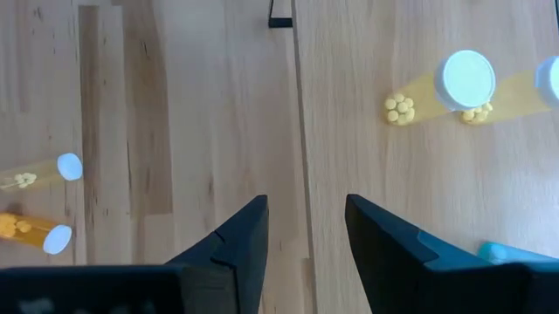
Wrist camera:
Prompt: Flicking between left and right images of a stereo camera here, which would appear to jump less: the small bottle @ (457, 88) or the pale round cap @ (57, 240)?
Options: the small bottle | the pale round cap
Response: the pale round cap

Prompt: A robot ignoring depth compares the image sizes of the pale round cap @ (57, 240) and the small bottle @ (457, 88). Would it overestimate or underestimate the true size of the small bottle @ (457, 88) relative to the pale round cap @ (57, 240)?
Options: underestimate | overestimate
Response: overestimate

Prompt: Horizontally in the camera view, the space between the small bottle @ (457, 88) and the pale round cap @ (57, 240) lies on which side of the small bottle @ (457, 88), right or left?
Options: right | left
Response: left

Prompt: A stop to keep the yellow bottle @ (527, 92) from being dragged toward the gripper should go on which side of the yellow bottle @ (527, 92), left or right, in the camera's view?
Options: right | left
Response: left

Prompt: Splitting the picture with one vertical line so the pale round cap @ (57, 240) and the yellow bottle @ (527, 92) land on different sides, which side gets the pale round cap @ (57, 240): left or right?
Options: right | left
Response: left

